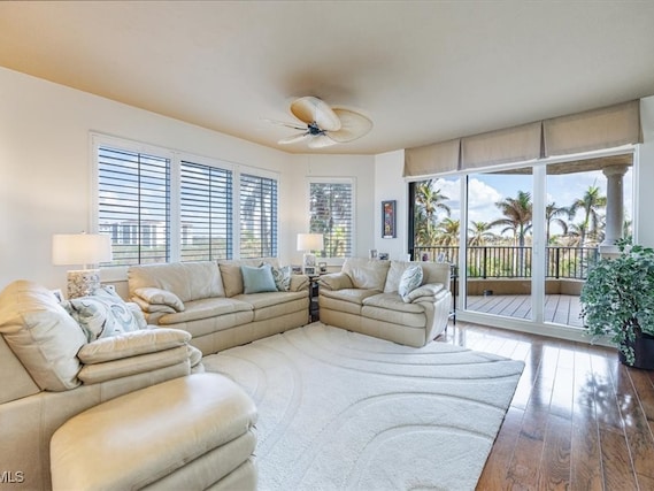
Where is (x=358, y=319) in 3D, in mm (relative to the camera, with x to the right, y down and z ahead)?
(361, 878, 3724)

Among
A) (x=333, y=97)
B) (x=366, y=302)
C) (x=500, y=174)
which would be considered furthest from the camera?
(x=500, y=174)

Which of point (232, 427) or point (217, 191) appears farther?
point (217, 191)

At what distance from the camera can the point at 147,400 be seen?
51.8 inches

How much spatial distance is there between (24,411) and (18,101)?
2848mm

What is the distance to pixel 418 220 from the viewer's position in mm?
5217

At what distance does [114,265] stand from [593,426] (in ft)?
14.1

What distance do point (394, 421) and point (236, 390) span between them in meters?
1.11

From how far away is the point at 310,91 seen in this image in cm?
293

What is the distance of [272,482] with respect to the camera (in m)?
1.47

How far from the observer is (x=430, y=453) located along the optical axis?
171 cm

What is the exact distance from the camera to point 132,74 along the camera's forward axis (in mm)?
2607

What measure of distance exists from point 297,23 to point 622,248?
361 cm

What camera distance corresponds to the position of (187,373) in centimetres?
162

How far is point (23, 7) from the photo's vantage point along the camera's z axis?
1.65 meters

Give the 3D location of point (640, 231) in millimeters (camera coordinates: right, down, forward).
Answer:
(3248, -145, 3378)

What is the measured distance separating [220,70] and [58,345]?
231 cm

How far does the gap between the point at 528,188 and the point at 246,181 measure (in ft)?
12.8

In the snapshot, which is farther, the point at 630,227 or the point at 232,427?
the point at 630,227

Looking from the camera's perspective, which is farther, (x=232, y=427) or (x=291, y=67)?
(x=291, y=67)

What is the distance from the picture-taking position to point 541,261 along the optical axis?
4066 millimetres

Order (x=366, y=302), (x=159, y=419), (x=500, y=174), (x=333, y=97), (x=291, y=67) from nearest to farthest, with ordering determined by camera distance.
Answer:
(x=159, y=419), (x=291, y=67), (x=333, y=97), (x=366, y=302), (x=500, y=174)

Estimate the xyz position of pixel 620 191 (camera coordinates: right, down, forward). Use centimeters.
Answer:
(327, -61, 363)
